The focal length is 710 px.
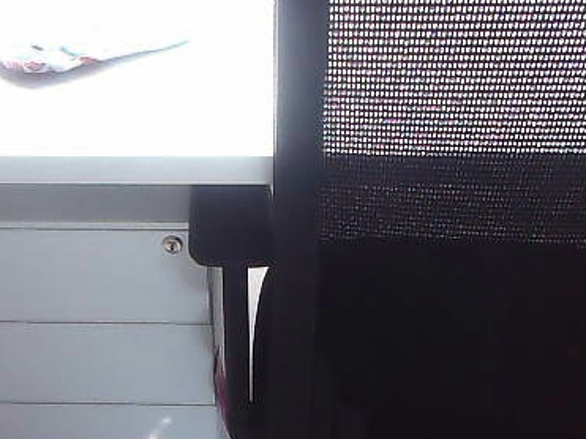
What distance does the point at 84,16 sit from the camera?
0.722 metres

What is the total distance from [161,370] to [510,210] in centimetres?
51.4

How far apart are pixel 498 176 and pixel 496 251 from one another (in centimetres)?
6.4

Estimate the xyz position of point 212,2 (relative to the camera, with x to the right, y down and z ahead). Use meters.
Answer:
(-0.105, -0.284, 0.924)

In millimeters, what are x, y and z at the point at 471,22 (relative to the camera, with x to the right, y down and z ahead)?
(116, -128, 472)

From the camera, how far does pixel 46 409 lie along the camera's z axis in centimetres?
93.3

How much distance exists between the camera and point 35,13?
701 millimetres

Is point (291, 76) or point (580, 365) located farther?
point (580, 365)

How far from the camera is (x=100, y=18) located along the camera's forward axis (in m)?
0.727

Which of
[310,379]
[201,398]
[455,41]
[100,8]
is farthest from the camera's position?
[201,398]

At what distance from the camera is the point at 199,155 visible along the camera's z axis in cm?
54.6

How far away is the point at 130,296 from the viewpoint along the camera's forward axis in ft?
2.708

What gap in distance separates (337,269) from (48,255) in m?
0.380

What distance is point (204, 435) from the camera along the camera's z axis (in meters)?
0.968

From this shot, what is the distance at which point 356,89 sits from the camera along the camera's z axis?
500 mm

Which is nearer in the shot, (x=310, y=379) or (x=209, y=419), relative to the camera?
(x=310, y=379)

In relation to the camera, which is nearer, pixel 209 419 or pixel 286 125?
pixel 286 125

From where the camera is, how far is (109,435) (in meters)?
0.961

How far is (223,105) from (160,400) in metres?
0.461

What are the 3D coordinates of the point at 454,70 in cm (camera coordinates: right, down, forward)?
(11.0, -10.2, 49.4)

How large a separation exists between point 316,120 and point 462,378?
0.263m

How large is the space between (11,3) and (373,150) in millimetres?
420

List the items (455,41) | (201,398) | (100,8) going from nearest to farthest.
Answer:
(455,41) < (100,8) < (201,398)
